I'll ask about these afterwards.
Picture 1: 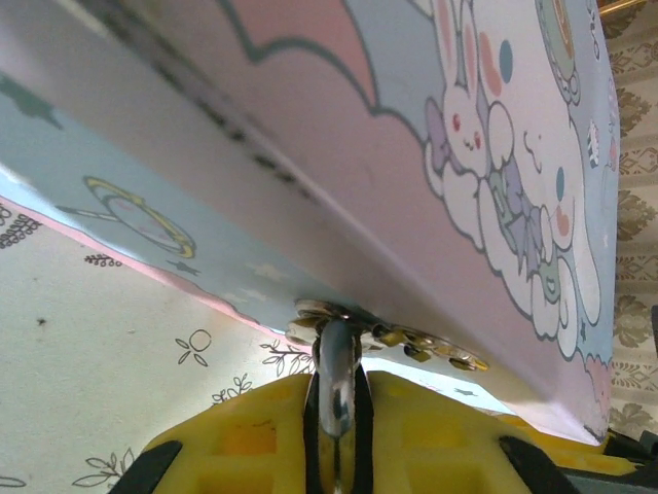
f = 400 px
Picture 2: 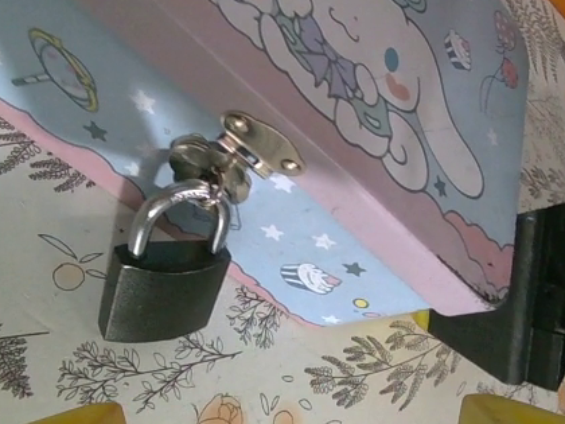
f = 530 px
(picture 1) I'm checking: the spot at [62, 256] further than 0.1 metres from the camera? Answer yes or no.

no

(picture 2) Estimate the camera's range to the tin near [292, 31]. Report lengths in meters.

Estimated at 0.118 metres.

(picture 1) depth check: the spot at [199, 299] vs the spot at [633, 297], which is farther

Farther: the spot at [633, 297]

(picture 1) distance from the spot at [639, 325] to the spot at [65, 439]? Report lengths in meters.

Just about 0.632 metres.

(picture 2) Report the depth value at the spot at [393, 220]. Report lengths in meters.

0.124 metres, roughly.

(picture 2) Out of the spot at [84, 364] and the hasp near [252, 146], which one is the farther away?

The spot at [84, 364] lies farther out.

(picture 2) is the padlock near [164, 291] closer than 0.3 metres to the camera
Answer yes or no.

yes

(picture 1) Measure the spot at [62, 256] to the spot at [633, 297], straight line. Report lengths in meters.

Best guess: 0.634 metres.

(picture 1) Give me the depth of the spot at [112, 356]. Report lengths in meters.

About 0.087 metres.

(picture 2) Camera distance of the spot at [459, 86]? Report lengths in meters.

That's 0.163 metres.

